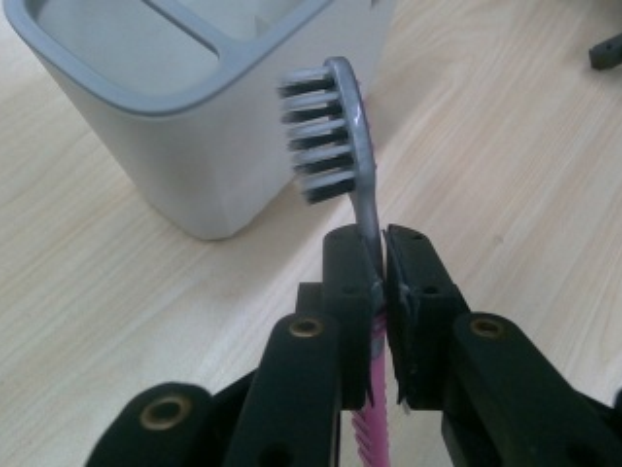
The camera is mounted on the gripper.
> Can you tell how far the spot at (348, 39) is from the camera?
17.3 cm
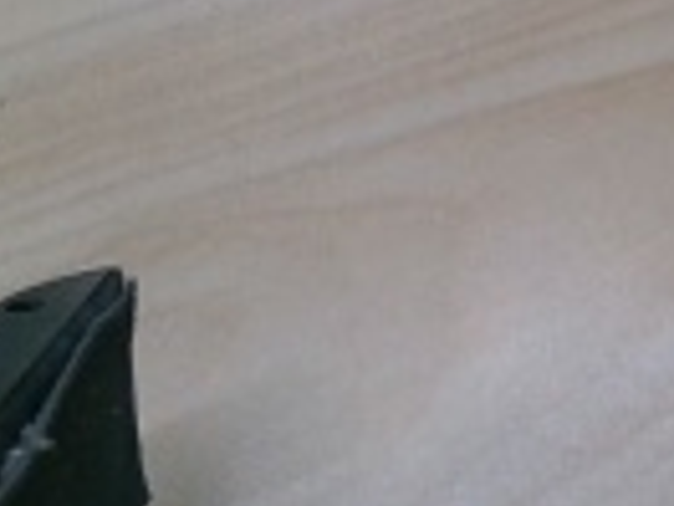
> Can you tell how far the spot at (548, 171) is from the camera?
13.3 cm
